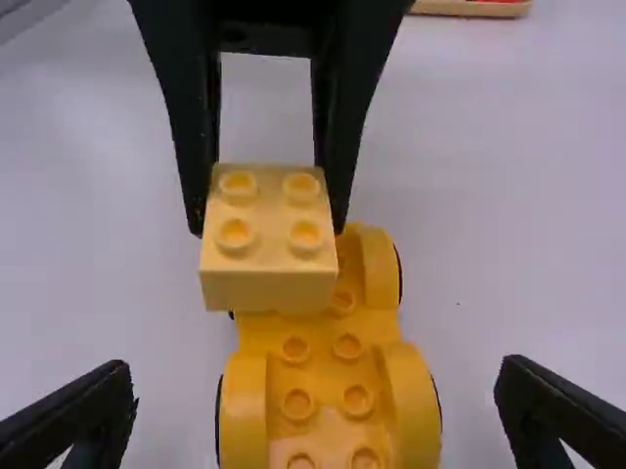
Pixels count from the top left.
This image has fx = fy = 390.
How far do I shift left or right to line up with the yellow block located at x=325, y=390? Answer in inches. Digits only. Positive means right. 0.1
How far does the TCP still need to travel forward to reach the level of the yellow block located at x=325, y=390? Answer in inches. Digits only. 0.2
